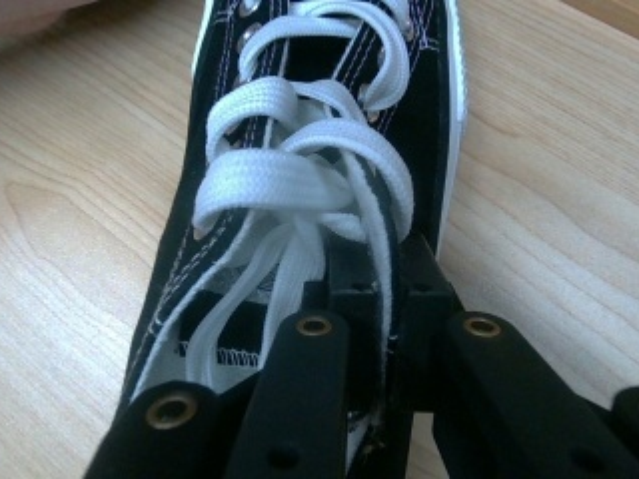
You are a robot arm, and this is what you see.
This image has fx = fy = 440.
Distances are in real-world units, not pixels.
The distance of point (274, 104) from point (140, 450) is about 6.9 cm.
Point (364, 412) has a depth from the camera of 8.4 cm.
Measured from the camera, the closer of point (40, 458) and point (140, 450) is point (140, 450).
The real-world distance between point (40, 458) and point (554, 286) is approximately 17.9 cm.
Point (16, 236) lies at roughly 16.3 cm from the camera.
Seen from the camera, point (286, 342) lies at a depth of 6.9 cm.
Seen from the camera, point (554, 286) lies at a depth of 14.6 cm.
